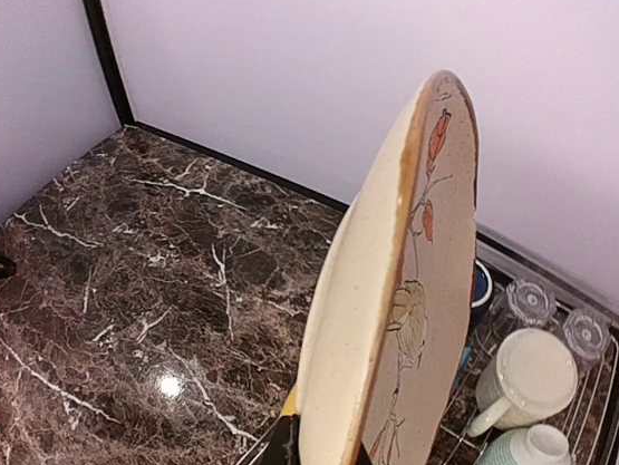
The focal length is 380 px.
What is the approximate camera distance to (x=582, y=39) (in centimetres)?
29.0

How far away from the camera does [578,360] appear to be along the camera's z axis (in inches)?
13.27

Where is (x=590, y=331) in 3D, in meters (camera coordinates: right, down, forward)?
(0.327, 0.115, 0.351)

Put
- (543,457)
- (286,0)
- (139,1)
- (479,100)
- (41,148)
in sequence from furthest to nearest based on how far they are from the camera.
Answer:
(41,148) → (139,1) → (286,0) → (479,100) → (543,457)

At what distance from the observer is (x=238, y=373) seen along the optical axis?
1.478 ft

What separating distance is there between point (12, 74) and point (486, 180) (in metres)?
0.89

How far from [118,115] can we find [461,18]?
2.713 ft

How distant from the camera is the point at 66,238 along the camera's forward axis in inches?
23.65

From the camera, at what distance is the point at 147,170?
0.72 m

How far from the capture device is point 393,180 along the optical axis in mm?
75

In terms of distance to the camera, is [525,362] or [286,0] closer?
[525,362]

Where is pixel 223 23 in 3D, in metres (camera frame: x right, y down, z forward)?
(-0.138, -0.333, 0.539)

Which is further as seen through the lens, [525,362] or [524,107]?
[524,107]

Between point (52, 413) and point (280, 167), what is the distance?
1.821ft

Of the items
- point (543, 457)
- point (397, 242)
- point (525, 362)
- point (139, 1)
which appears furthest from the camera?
point (139, 1)

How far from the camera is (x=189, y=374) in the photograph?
44.7cm

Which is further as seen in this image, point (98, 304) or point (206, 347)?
point (98, 304)

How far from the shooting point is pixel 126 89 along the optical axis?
32.17 inches

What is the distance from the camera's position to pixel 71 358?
1.482 feet

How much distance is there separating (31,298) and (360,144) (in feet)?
1.95

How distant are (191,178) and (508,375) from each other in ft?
2.00

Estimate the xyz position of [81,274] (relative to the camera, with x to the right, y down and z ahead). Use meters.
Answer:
(-0.373, 0.068, 0.548)

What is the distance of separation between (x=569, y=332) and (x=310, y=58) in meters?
0.49
